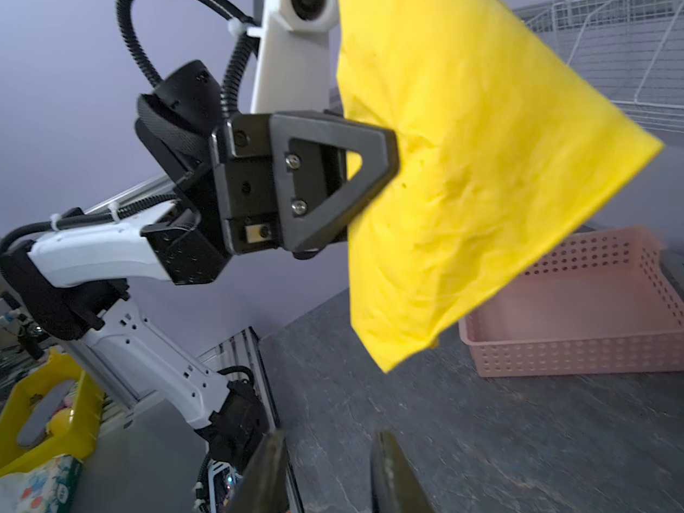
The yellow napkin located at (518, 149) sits 93 millimeters from the gripper's fingertips.
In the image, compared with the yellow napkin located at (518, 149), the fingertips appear lower.
